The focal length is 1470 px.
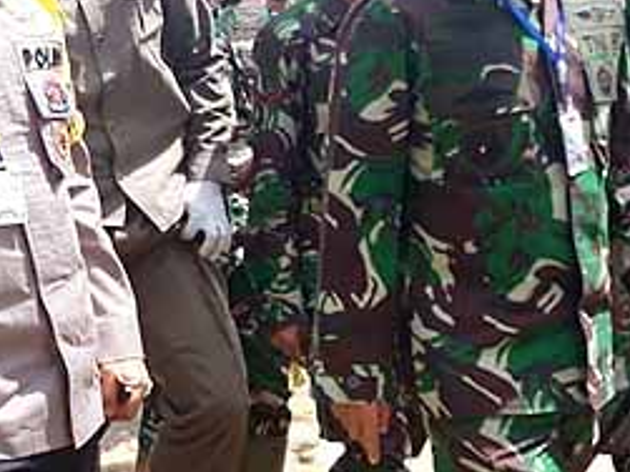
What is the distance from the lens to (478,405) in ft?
8.77

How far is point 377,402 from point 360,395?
4cm

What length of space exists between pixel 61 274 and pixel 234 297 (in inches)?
81.6

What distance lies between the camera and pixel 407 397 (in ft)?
9.78

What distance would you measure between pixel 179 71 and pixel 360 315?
1180 mm

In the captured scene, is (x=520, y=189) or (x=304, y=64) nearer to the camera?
(x=520, y=189)

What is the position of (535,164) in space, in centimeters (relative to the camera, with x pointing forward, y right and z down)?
(269, 40, -13)

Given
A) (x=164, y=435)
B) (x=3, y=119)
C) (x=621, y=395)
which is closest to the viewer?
(x=3, y=119)

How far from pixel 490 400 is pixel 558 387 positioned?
13 cm

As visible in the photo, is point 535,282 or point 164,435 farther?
point 164,435

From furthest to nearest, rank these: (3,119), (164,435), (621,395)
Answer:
(164,435) > (621,395) > (3,119)

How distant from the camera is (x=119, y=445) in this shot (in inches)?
232

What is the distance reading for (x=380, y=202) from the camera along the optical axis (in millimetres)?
2731

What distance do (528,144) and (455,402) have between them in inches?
19.3

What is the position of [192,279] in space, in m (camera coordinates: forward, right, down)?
(3.59, -0.30, 0.11)

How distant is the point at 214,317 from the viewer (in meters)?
3.60

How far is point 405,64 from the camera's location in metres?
2.70

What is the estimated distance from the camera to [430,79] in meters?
2.69

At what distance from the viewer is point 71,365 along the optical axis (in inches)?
96.3

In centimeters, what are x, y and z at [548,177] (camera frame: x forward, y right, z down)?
(269, 43, -11)

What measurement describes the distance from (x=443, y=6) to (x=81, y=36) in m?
1.03

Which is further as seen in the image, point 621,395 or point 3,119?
point 621,395

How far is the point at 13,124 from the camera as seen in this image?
2460 mm
